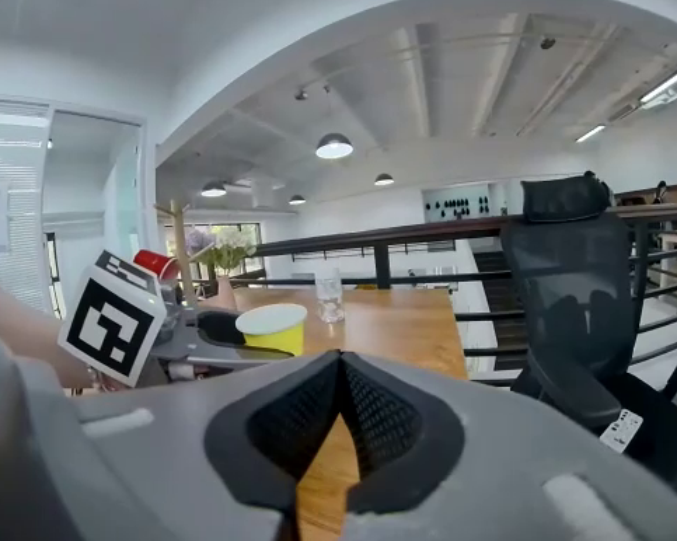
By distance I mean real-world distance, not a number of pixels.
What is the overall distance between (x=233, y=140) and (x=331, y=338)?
5.005m

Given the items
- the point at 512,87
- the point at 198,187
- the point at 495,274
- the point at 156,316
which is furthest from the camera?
the point at 198,187

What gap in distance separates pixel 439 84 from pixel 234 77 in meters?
3.876

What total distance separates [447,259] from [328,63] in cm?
525.0

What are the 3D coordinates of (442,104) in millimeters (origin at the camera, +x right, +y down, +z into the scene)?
(2275, -3568, 3522)

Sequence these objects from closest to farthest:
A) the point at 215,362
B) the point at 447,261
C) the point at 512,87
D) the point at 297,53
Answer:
the point at 215,362 < the point at 297,53 < the point at 512,87 < the point at 447,261

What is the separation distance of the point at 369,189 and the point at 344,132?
7.027 feet

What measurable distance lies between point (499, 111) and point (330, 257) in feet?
19.811

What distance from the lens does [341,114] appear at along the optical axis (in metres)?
3.649

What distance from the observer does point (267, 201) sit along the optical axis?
4.944 m

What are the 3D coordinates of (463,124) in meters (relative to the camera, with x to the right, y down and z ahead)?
(3.268, -3.744, 4.267)

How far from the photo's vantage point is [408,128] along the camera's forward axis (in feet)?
15.012

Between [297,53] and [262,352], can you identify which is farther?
[297,53]

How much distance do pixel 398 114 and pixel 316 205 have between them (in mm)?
3916

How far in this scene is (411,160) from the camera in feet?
18.137

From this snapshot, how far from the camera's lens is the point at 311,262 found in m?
6.709

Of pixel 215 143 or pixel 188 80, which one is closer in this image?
pixel 188 80

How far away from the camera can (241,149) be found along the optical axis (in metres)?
4.280

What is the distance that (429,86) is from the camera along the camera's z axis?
295.1 cm

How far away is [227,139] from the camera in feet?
12.215

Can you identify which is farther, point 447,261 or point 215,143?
point 447,261

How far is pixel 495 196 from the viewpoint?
559.7 cm

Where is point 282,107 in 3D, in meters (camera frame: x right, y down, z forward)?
(-1.037, -2.938, 3.136)
